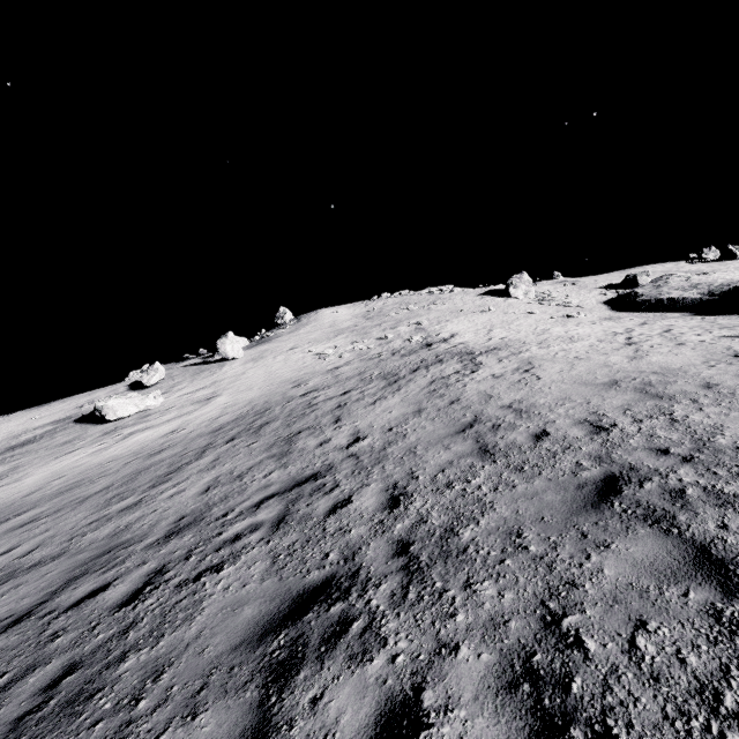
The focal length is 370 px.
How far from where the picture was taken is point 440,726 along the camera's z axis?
2500 millimetres

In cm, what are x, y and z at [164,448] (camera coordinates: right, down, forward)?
(-844, 326, 1521)

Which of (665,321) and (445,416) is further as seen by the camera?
(665,321)

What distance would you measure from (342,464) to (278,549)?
3122 mm

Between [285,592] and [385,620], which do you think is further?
[285,592]

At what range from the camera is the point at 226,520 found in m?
7.34

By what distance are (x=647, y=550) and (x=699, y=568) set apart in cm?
41

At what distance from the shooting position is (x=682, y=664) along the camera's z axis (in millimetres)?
2471

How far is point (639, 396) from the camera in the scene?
27.0 ft

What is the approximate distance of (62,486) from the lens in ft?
45.6

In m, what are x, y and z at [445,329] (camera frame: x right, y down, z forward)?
(6.68, -3.52, 32.62)

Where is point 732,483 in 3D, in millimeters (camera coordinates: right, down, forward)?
(4235, 1326, 4309)

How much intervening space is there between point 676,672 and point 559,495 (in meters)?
2.69

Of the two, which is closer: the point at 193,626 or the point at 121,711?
the point at 121,711

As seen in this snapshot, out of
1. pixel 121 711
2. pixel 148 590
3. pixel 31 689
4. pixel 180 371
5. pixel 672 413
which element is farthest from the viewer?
pixel 180 371

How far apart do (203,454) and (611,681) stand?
504 inches

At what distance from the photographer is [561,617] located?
122 inches

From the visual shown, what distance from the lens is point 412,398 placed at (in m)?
12.7

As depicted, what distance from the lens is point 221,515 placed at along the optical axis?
7.67 m

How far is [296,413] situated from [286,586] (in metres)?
10.3

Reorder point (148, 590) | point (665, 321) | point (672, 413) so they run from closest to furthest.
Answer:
point (148, 590), point (672, 413), point (665, 321)

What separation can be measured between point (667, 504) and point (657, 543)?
32.6 inches

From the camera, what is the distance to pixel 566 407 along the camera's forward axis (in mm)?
8570
